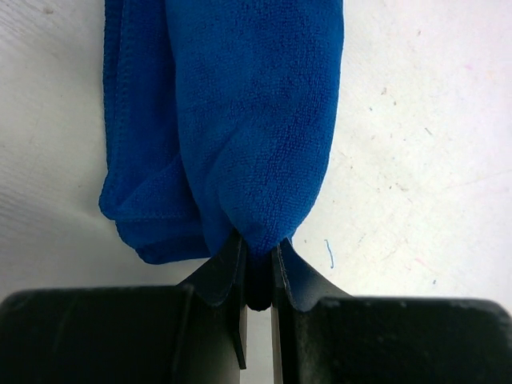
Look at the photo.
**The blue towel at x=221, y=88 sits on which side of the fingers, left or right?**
Left

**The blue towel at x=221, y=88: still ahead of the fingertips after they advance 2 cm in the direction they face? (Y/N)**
Y

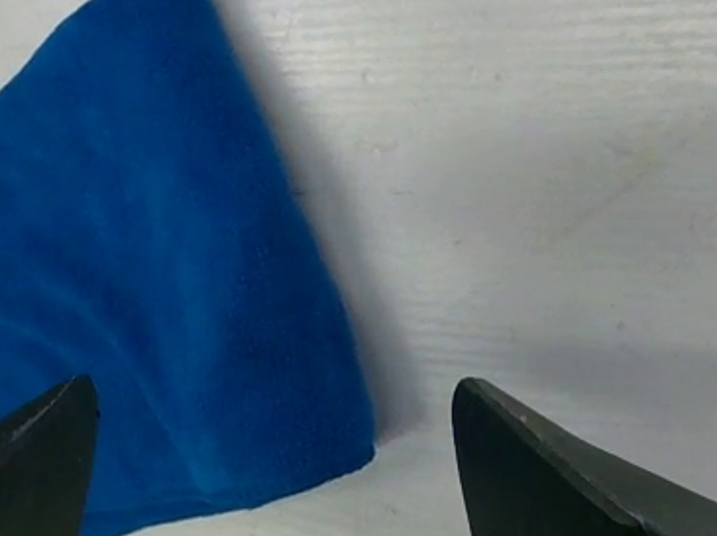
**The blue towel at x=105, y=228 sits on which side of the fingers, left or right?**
Left

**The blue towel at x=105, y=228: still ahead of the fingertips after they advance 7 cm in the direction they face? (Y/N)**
Y

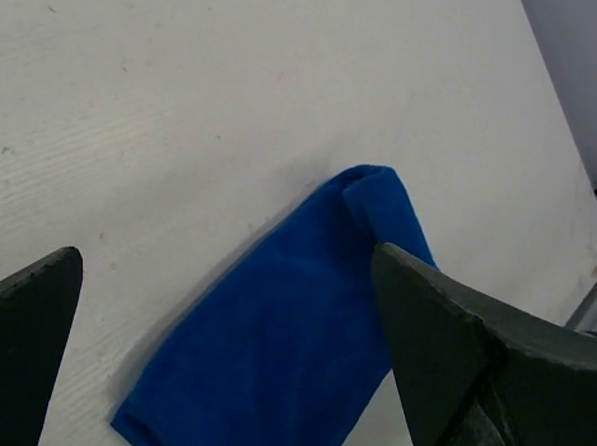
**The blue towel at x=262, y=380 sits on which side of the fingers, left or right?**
Right

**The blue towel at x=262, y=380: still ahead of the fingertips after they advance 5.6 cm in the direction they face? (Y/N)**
N

